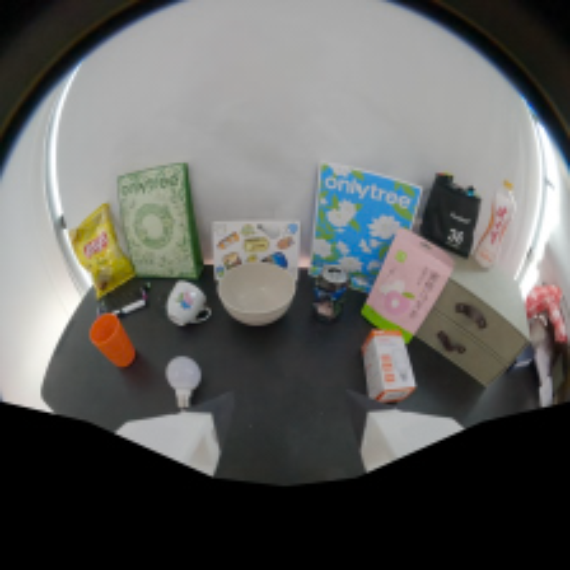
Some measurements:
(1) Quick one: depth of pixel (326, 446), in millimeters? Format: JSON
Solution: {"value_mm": 266}
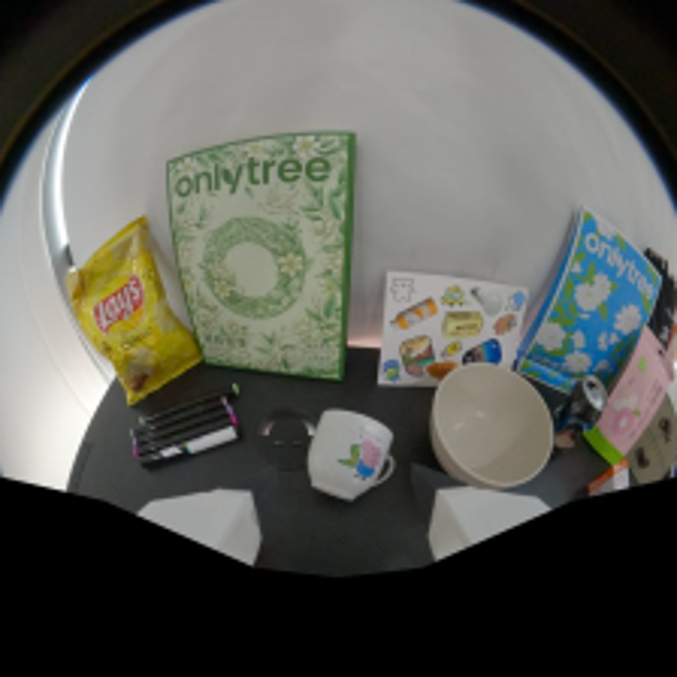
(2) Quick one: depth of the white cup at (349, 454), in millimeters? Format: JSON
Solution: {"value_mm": 203}
